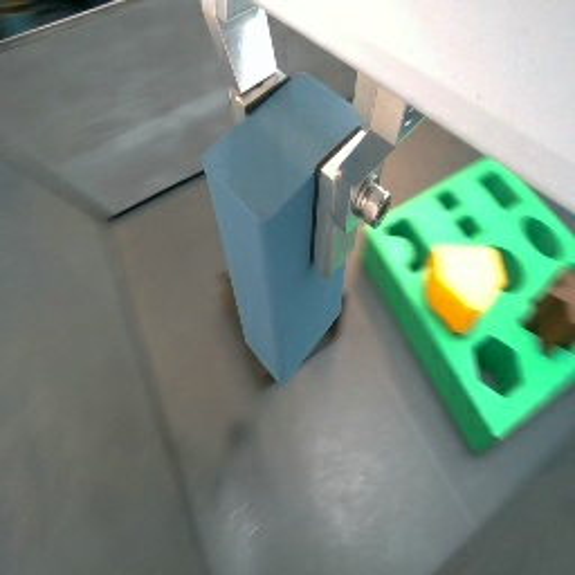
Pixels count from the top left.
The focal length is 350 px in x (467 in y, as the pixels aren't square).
**In this picture, how far from the camera is the spot at pixel (488, 542) (cm)? Reply in plain English.**
Roughly 33.3 cm from the viewpoint.

**Depth reading at the spot at pixel (113, 230) (cm)? Reply in plain English.**
Looks like 52.0 cm.

**Please tell me the depth of the spot at pixel (376, 371) as seen from the camera. I need it in cm. Reply in plain English.**
Close to 42.4 cm.

**What is the Euclidean distance between the spot at pixel (506, 396) and the spot at pixel (558, 281) (cm)? Reply in plain English.**
About 10.6 cm.

**Between the spot at pixel (201, 430) and the spot at pixel (472, 178), which is at greater depth? Reply in plain English.**
The spot at pixel (472, 178) is the more distant one.

